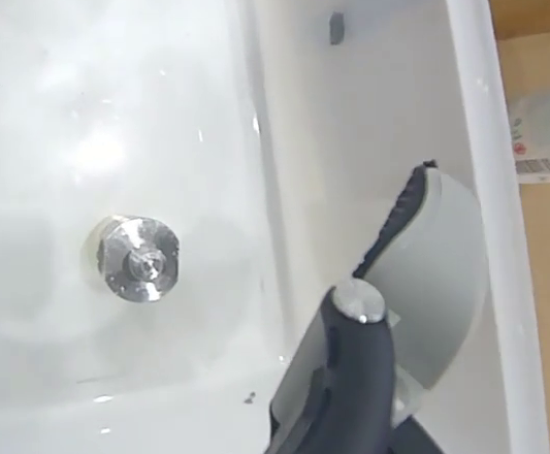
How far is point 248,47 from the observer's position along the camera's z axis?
0.199 metres

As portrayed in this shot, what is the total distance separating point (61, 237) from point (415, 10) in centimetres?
13.6

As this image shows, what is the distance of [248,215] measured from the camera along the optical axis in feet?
0.668

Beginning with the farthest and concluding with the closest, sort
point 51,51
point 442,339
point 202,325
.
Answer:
point 202,325 → point 51,51 → point 442,339

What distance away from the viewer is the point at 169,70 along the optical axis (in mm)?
187

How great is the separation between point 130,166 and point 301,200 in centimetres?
6.7

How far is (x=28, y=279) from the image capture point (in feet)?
0.557

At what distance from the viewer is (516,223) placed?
123mm

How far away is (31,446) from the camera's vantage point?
0.174 meters

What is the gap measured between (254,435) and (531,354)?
4.65 inches

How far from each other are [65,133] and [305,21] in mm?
96

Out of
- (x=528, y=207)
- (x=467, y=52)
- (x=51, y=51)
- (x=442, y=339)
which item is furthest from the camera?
(x=528, y=207)

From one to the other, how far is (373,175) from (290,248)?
6.1 centimetres

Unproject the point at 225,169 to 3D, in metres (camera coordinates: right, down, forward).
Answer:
(-0.020, -0.023, 0.199)

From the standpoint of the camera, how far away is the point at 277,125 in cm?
20.1

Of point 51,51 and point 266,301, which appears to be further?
point 266,301

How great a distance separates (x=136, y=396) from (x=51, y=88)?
0.404ft

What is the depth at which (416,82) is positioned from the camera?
13.2cm

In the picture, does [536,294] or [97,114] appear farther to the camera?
[536,294]

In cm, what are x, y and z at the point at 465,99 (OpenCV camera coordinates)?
(4.2, -2.9, 12.1)

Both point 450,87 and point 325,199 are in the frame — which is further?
point 325,199

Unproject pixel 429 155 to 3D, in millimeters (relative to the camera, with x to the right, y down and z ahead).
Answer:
(37, -18, 133)

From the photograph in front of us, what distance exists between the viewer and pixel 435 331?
0.311ft
